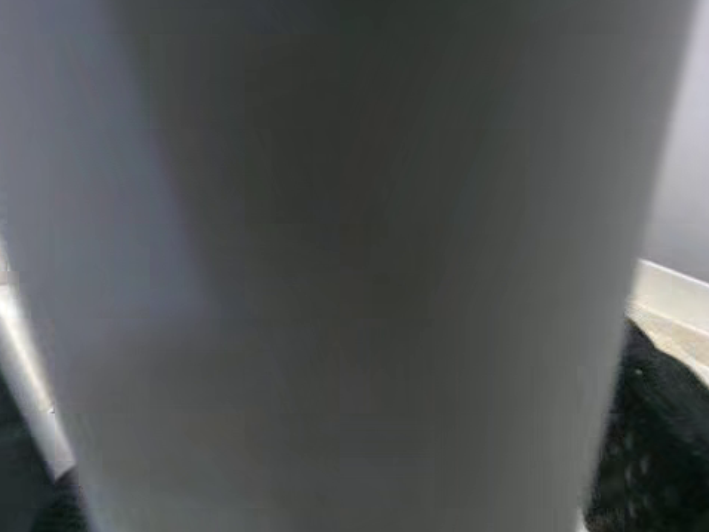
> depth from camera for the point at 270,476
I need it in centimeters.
approximately 5.8 centimeters
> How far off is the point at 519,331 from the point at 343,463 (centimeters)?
approximately 2.1 centimeters
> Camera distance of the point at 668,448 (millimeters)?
approximately 62 millimeters
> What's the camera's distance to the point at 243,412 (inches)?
approximately 2.2 inches
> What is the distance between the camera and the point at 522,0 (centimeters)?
approximately 4.3 centimeters
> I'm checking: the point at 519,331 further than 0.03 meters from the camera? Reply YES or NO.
YES
